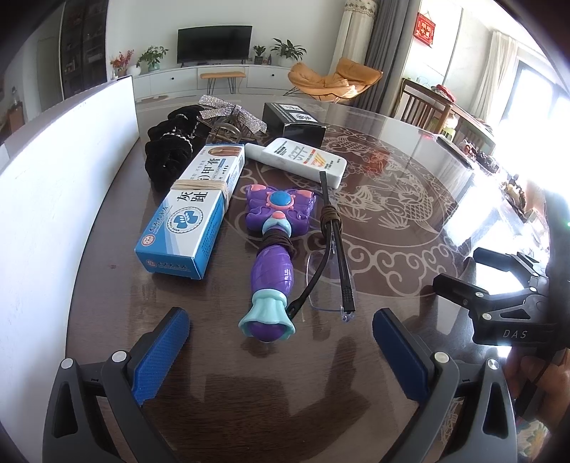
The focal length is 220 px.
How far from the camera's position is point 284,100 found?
16.37 inches

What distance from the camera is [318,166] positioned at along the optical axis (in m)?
0.203

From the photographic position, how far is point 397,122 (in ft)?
1.667

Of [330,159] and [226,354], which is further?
[330,159]

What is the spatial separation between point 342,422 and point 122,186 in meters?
0.269

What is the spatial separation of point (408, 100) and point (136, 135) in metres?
2.543

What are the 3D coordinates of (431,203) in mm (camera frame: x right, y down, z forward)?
(203, -58, 235)

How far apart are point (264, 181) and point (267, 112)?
0.504 ft

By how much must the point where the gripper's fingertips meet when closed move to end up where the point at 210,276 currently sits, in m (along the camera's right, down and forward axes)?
(-0.043, -0.016, 0.004)

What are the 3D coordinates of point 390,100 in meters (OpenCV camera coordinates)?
(1.250, -1.632, 1.789)

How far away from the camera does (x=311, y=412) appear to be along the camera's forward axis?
0.298 feet

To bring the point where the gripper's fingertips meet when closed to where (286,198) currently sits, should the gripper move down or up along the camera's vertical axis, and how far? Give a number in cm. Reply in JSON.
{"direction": "up", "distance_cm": 6.9}

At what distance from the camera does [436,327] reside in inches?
5.02

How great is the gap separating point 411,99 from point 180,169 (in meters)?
2.531

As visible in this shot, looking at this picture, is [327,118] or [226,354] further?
[327,118]

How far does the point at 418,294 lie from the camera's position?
145mm

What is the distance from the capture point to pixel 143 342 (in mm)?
72

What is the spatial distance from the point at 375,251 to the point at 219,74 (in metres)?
2.600

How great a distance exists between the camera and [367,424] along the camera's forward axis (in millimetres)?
86

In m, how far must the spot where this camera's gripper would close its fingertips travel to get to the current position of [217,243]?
0.060

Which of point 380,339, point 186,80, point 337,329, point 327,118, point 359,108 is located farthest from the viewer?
point 359,108

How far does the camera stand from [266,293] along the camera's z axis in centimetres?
10.2

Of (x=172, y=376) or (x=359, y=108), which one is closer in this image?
(x=172, y=376)

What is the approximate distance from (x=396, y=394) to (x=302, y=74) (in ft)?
7.726

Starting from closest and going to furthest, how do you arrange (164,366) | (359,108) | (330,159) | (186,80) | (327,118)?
(164,366) < (330,159) < (327,118) < (186,80) < (359,108)

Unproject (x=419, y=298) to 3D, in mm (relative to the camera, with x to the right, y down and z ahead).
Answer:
(111, 41, 143)

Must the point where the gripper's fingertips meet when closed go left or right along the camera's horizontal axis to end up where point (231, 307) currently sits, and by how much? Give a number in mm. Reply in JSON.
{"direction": "left", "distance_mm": 28}
